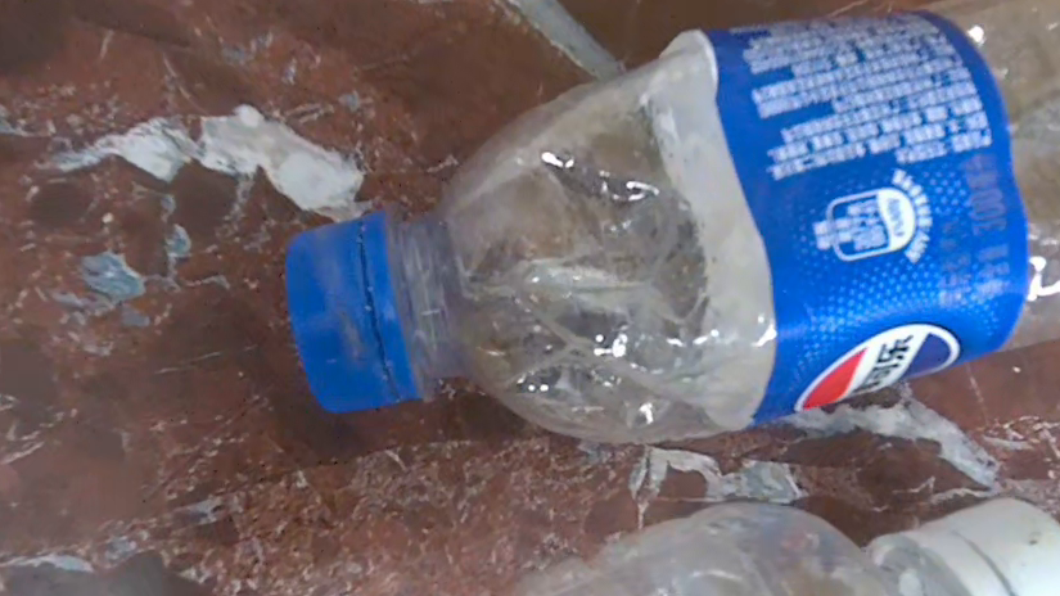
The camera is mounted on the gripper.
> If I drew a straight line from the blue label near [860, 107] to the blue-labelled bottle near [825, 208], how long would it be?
1.7 cm
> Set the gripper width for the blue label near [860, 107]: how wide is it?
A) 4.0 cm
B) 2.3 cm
A
